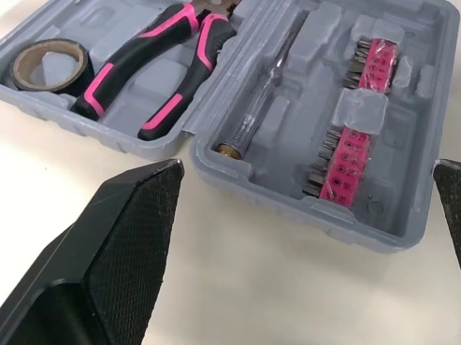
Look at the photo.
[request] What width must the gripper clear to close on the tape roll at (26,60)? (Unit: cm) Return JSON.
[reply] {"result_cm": 4.5}
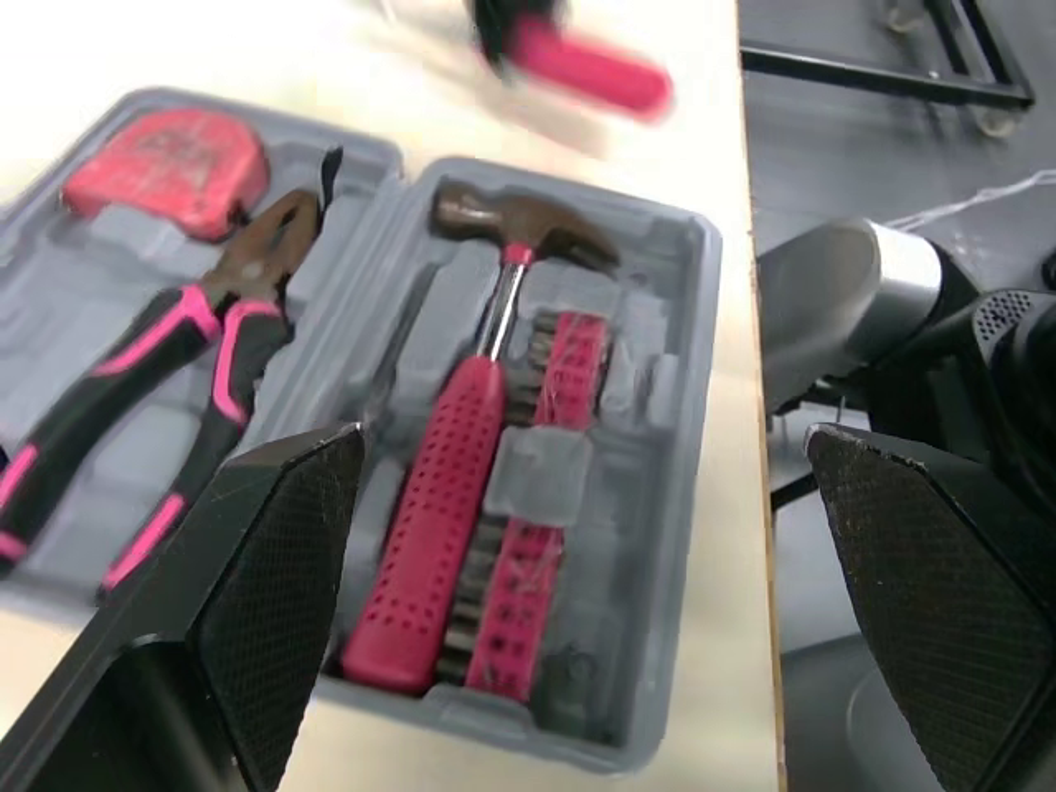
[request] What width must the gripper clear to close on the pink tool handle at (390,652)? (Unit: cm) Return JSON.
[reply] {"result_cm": 2.1}
